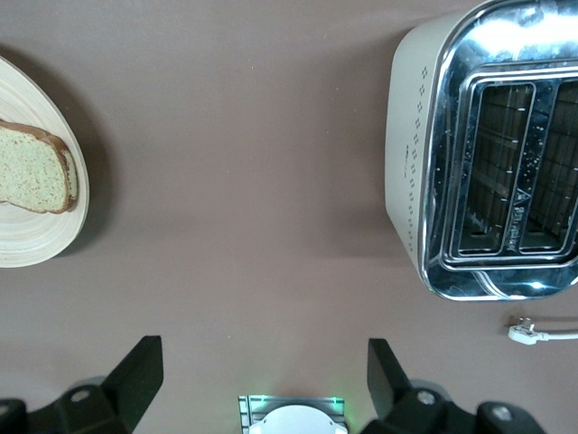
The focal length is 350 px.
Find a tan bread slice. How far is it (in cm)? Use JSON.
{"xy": [39, 183], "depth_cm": 43.9}
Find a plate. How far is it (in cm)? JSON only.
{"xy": [32, 237], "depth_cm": 49.6}
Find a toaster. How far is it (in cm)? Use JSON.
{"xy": [454, 65], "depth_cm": 24.4}
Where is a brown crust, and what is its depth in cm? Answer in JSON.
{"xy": [52, 140], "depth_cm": 41.5}
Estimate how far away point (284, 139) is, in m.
0.45
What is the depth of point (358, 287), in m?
0.54
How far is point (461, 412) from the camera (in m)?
0.11
